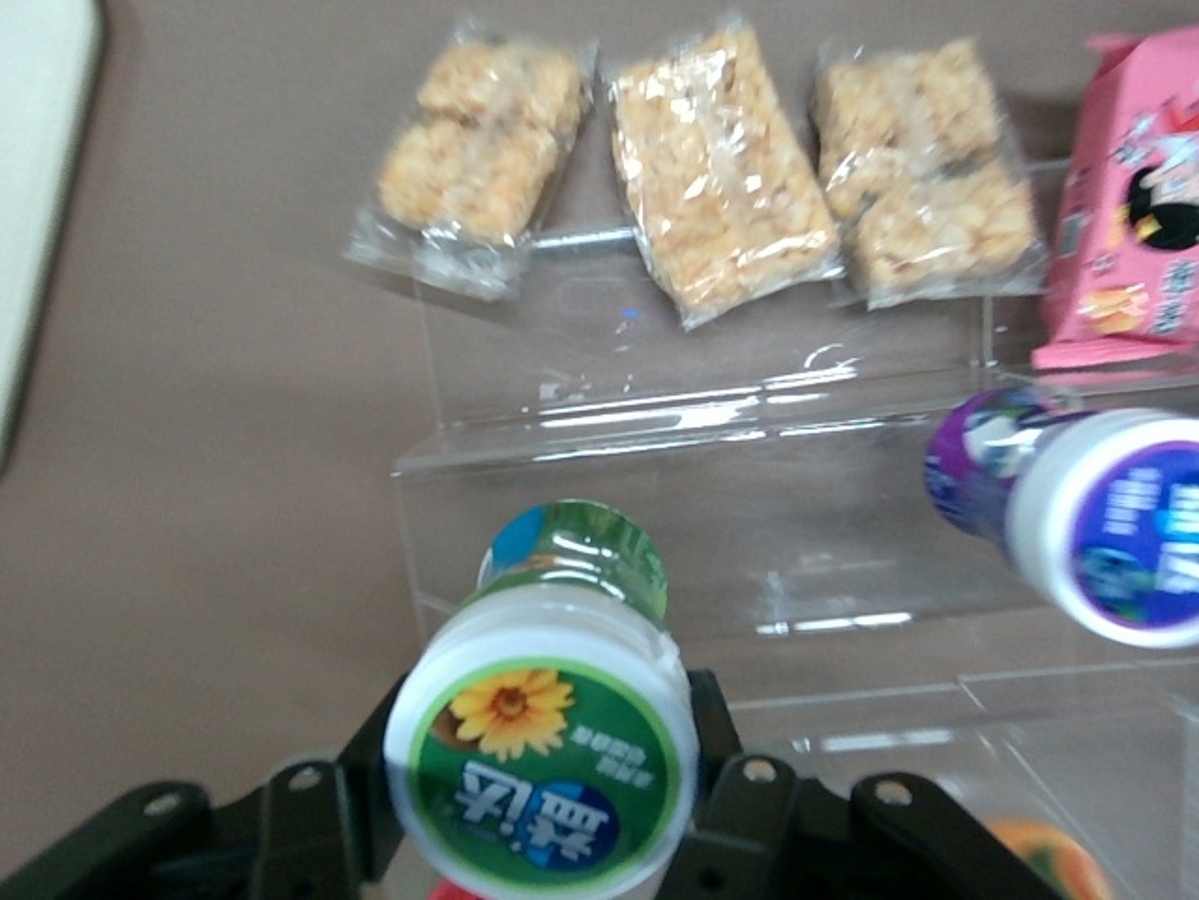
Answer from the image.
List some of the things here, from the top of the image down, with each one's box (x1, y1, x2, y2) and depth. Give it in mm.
- wrapped rice cracker snack: [611, 21, 841, 330]; 278 mm
- wrapped rice cracker snack: [347, 21, 594, 300]; 278 mm
- pink snack bag: [1032, 26, 1199, 369]; 253 mm
- wrapped rice cracker snack: [813, 39, 1045, 308]; 272 mm
- clear acrylic display stand: [395, 107, 1199, 898]; 334 mm
- orange round package: [987, 818, 1117, 900]; 183 mm

